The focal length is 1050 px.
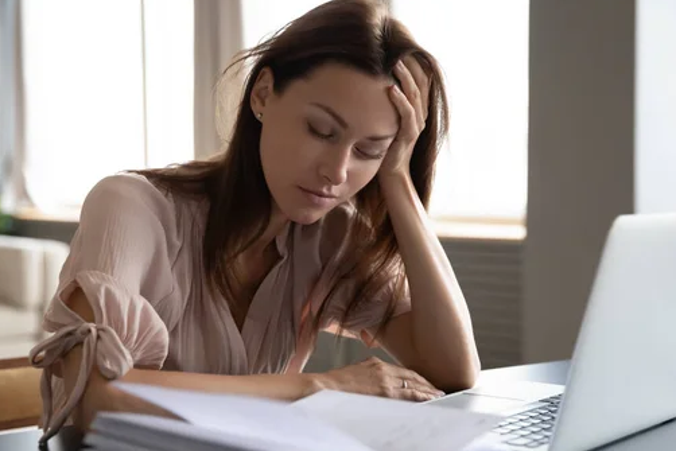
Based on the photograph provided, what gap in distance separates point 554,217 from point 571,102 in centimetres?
33

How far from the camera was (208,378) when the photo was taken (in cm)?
135

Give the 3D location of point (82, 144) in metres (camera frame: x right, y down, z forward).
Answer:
(-1.50, -0.48, 6.19)

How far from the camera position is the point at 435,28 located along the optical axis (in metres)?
3.77

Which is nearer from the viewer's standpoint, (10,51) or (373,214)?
(373,214)

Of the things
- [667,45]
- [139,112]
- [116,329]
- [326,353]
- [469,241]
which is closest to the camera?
[116,329]

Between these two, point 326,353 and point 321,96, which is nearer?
point 321,96

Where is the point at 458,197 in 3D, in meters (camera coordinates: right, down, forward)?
(0.44, -0.10, 3.79)

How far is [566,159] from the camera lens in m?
2.97

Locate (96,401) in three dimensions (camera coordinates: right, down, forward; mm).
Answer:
(-286, 209, 1240)

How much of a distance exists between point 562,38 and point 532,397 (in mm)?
1840

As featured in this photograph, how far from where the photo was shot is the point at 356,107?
1.52 metres

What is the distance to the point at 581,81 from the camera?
9.56ft

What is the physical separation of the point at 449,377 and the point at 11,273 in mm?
3206

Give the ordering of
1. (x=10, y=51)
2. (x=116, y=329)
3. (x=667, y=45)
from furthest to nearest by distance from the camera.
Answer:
(x=10, y=51) → (x=667, y=45) → (x=116, y=329)

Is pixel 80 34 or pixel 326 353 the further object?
pixel 80 34

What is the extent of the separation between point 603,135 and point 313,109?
1537mm

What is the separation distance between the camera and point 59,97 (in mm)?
6393

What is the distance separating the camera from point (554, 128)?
9.86 feet

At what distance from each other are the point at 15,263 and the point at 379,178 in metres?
2.97

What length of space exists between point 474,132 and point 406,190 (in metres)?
1.97

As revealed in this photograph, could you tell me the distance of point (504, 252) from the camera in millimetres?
3434

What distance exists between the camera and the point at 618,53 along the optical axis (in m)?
2.80
